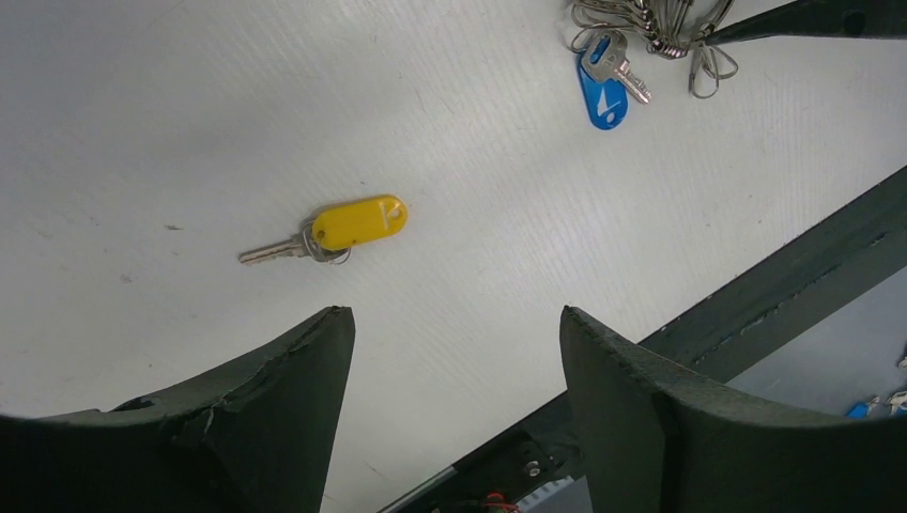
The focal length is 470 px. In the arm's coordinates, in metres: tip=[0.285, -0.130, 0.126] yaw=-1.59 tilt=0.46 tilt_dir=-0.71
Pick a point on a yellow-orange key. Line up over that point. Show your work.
Yellow-orange key: at (354, 223)
Where the gripper would land: (393, 192)
Offset right in the image ≈ -0.023 m
Offset up in the image ≈ -0.011 m
Image right, in the arm's axes = (cos(yaw), sin(yaw)) = (cos(-1.59), sin(-1.59)) = (-0.019, -1.000)
Image up, in the arm's axes = (-sin(yaw), cos(yaw)) = (1.000, -0.019)
Move = offset right · image right + offset up · image up = -0.023 · (-0.019, -1.000) + (-0.011) · (1.000, -0.019) = (-0.011, 0.023) m
Target = tip + move = (0.285, -0.130) + (-0.011, 0.023) = (0.274, -0.107) m
Length of the move = √((-0.011)² + 0.023²) = 0.025 m
Lined up already (within 0.02 m)? 0.025 ≥ 0.02, so no
